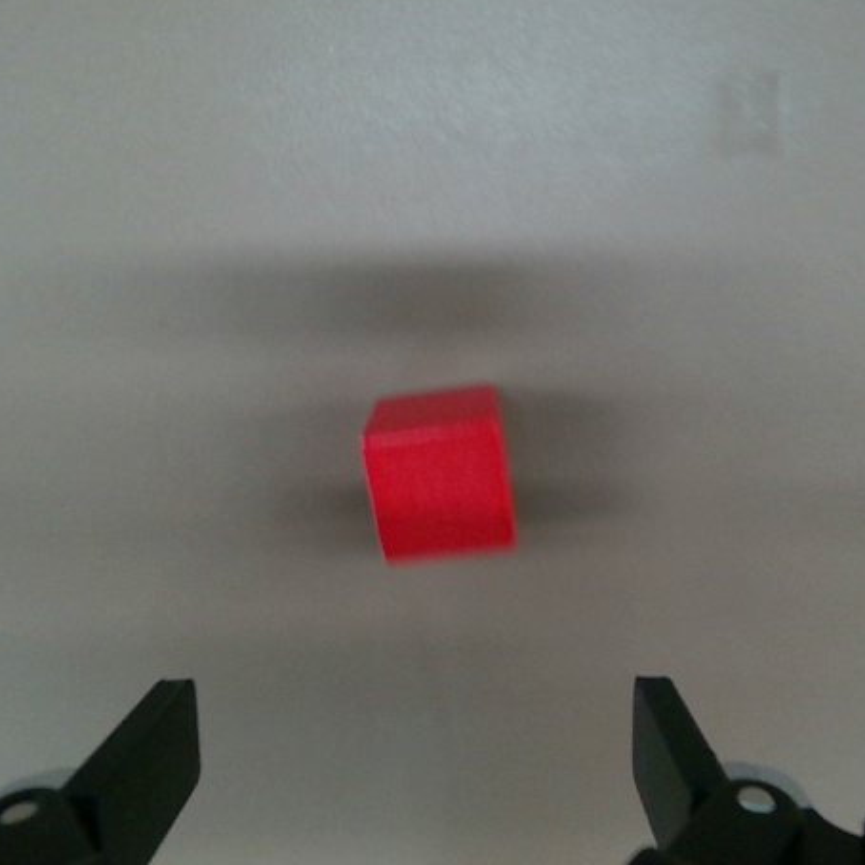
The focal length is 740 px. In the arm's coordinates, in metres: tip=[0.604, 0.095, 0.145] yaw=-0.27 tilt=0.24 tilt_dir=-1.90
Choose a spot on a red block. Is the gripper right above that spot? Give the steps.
Red block: at (433, 444)
Going straight down, the gripper lands at: (436, 506)
Offset right in the picture ≈ 0.000 m
Offset up in the picture ≈ 0.024 m
Picture right, in the arm's axes = (cos(yaw), sin(yaw)) = (cos(-0.27), sin(-0.27)) = (0.964, -0.267)
Picture up, in the arm's axes = (-sin(yaw), cos(yaw)) = (0.267, 0.964)
Move = offset right × picture right + offset up × picture up = 0.000 × (0.964, -0.267) + 0.024 × (0.267, 0.964) = (0.006, 0.023) m
New position = tip + move = (0.604, 0.095) + (0.006, 0.023) = (0.610, 0.118) m
Distance to move = √(0.006² + 0.023²) = 0.024 m
Lined up (within 0.02 m)? 0.024 ≥ 0.02, so no
